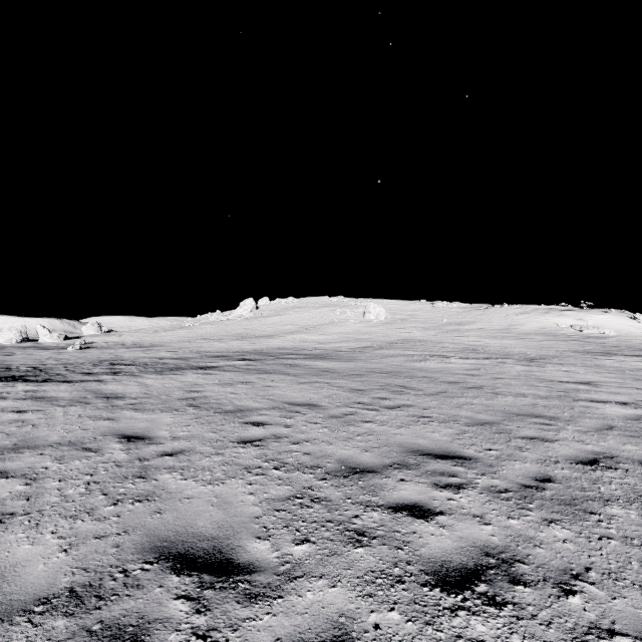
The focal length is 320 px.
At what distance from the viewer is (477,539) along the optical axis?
11.0ft

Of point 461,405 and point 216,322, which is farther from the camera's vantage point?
point 216,322

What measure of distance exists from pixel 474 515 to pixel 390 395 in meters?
6.22

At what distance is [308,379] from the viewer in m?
12.5

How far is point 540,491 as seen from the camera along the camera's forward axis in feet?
14.3

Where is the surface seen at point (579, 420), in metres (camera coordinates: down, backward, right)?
(2.39, -7.69, 6.19)

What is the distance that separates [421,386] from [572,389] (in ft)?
16.9

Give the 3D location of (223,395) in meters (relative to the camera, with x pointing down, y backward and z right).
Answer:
(2.27, -9.75, -2.97)

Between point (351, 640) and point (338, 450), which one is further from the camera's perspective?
point (338, 450)

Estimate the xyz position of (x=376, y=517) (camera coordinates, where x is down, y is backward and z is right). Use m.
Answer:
(2.26, -3.70, 0.64)

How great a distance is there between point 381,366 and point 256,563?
539 inches

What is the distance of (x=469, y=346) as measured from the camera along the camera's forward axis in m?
24.2

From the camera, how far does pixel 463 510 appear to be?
387 cm

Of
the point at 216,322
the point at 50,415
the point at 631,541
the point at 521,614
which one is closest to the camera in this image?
the point at 521,614

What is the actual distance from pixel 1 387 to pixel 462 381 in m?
16.2

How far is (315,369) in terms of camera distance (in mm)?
15141

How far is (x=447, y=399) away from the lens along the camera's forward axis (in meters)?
9.58

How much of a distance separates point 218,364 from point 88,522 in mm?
13695

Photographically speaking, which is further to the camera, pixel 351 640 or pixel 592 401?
pixel 592 401

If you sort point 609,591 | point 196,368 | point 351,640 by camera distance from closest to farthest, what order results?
1. point 351,640
2. point 609,591
3. point 196,368

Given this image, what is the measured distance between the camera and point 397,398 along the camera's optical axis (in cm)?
962

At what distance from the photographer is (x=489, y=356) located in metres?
19.5

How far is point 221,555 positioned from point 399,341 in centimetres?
2651
